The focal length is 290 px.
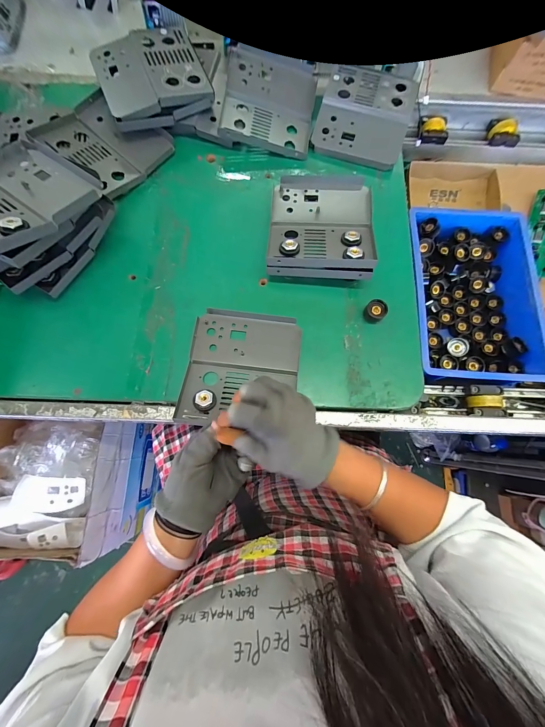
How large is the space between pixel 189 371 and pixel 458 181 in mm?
651

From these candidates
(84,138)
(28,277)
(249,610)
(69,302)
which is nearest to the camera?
(249,610)

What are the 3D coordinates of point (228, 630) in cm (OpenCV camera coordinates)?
(-3.3, 20.0, 22.0)

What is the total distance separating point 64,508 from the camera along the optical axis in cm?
64.5

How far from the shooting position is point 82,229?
1.399 feet

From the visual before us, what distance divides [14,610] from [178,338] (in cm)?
126.0

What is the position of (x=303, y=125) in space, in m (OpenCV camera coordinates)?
(0.057, -0.435, 0.539)

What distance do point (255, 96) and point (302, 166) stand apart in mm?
151

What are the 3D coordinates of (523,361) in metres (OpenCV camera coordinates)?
(0.407, -0.003, 0.478)

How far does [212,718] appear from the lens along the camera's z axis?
17.8 cm

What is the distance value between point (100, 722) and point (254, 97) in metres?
0.778

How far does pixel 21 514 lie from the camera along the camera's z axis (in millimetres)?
648

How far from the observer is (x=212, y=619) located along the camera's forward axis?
223 mm

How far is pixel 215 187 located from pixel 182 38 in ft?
0.860

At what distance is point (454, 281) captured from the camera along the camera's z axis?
0.541 metres

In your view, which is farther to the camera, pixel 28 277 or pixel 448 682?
pixel 28 277

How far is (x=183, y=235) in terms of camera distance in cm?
49.1

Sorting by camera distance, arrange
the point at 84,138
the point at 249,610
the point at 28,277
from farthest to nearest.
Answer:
the point at 84,138 → the point at 28,277 → the point at 249,610

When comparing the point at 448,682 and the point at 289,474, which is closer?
the point at 448,682

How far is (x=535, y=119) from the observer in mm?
595

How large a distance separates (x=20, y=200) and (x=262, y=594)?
54.7 cm

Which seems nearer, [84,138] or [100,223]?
[100,223]

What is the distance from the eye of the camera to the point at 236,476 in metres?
0.325
